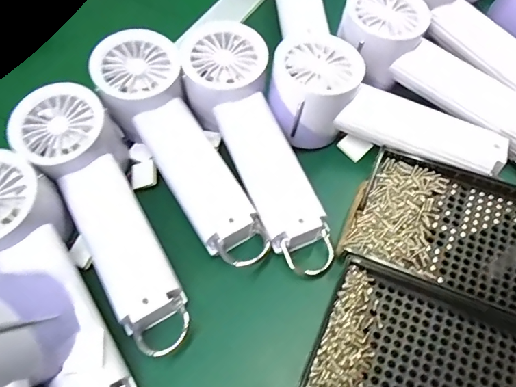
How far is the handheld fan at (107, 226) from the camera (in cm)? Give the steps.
Endpoints: (34, 90), (185, 337)
Actual size ≈ 20.0 cm
Apparent size = √((185 − 34)² + (337 − 90)²) = 289 px
Focal length ≈ 430 px
Depth = focal length × actual size / apparent size = 430 × 20.0 / 289 = 29.8 cm
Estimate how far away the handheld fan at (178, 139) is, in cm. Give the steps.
Endpoints: (123, 30), (236, 267)
Actual size ≈ 19.5 cm
Apparent size = √((236 − 123)² + (267 − 30)²) = 263 px
Depth = focal length × actual size / apparent size = 430 × 19.5 / 263 = 31.9 cm
